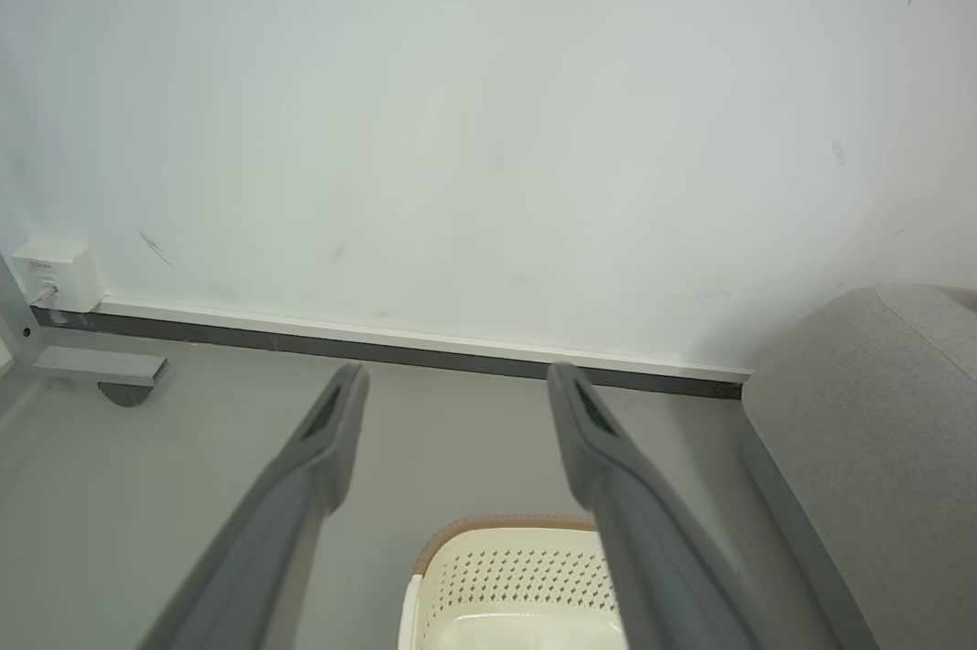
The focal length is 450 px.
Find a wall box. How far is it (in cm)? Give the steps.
Position in the image: (56, 276)
Edges: (55, 310), (60, 242)
Span in pixels = sqrt((60 - 55)**2 + (310 - 242)**2) = 68 px
True span ~ 10.5 cm
Depth = focal length * true span / span in pixels = 450 * 10.5 / 68 = 69.5 cm
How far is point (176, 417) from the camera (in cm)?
64.5
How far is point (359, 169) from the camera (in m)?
0.580
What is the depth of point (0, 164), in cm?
58.0
